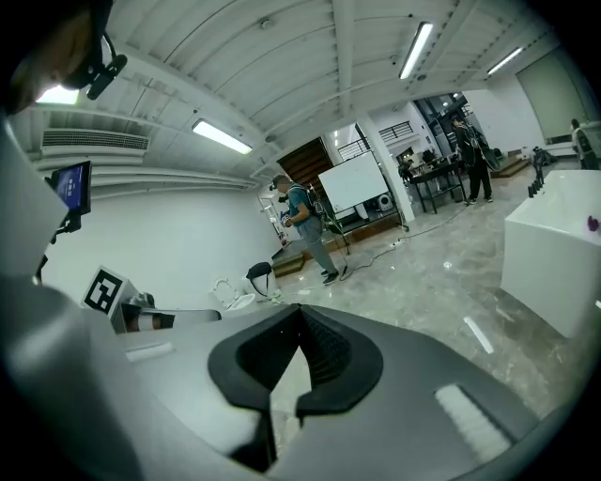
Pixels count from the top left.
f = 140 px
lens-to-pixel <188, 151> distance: 5.8 feet
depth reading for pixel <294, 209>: 5.7 feet
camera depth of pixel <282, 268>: 11.3 feet
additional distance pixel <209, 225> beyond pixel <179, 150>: 2.9 feet
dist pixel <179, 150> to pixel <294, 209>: 6.9 feet
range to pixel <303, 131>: 9.5 feet
